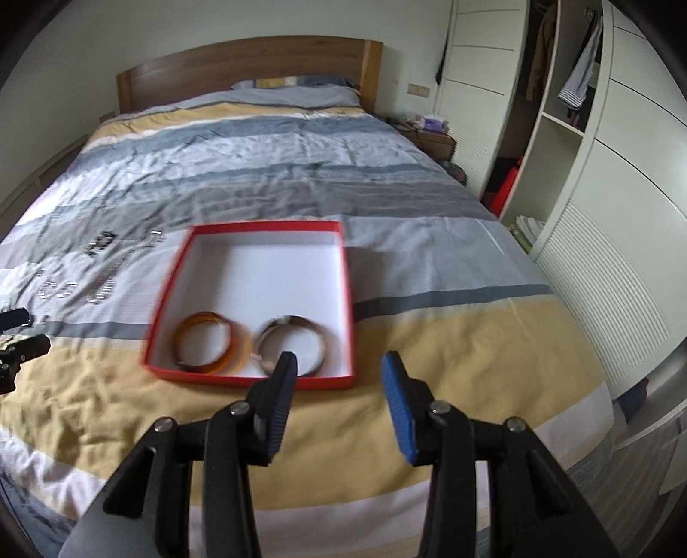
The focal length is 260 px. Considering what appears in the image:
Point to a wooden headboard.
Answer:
(241, 65)

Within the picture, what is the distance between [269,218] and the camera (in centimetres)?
40.2

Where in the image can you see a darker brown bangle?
[294, 346]

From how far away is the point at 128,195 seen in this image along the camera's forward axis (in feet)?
1.52

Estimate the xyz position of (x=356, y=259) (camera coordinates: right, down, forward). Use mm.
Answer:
(22, -38, 349)

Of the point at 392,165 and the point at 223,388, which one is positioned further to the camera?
the point at 392,165

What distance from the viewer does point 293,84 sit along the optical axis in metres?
1.22

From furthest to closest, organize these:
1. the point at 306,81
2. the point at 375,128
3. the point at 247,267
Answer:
the point at 306,81 → the point at 375,128 → the point at 247,267

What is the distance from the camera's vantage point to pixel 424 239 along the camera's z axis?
39.7cm

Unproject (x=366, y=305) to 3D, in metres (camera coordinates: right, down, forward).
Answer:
(0.030, 0.019, 0.295)

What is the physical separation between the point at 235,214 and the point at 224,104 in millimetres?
1125

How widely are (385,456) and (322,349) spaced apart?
0.396 ft

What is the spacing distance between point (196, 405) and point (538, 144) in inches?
61.82

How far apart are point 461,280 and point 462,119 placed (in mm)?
1569

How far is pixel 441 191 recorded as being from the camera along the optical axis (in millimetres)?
542

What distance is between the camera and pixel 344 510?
154mm

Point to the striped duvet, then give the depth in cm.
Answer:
(301, 142), 71.5 cm

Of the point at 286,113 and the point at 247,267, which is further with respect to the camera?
the point at 286,113

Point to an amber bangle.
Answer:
(211,346)

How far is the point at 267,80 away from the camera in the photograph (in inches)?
47.58

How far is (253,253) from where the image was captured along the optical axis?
0.34 metres
